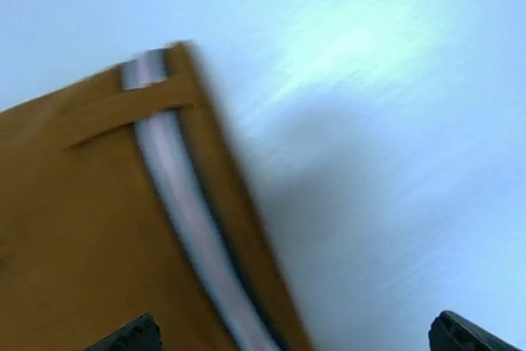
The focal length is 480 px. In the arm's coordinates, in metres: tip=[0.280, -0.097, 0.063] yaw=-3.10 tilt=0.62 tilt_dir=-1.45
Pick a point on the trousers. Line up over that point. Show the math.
Trousers: pixel (83, 209)
Where the gripper would land: (301, 263)
Offset right in the image: about -0.080 m
Offset up in the image: about 0.031 m
Image right, in the arm's axes = (cos(yaw), sin(yaw)) = (cos(-3.10), sin(-3.10)) = (-0.999, -0.042)
Image up, in the arm's axes = (-sin(yaw), cos(yaw)) = (0.042, -0.999)
Move = offset right * image right + offset up * image up = -0.080 * (-0.999, -0.042) + 0.031 * (0.042, -0.999) = (0.081, -0.028) m
Goal = tip + move = (0.280, -0.097) + (0.081, -0.028) = (0.361, -0.125) m
Distance to move = sqrt(0.081^2 + (-0.028)^2) = 0.086 m
Already lined up (within 0.02 m)? 0.086 >= 0.02, so no
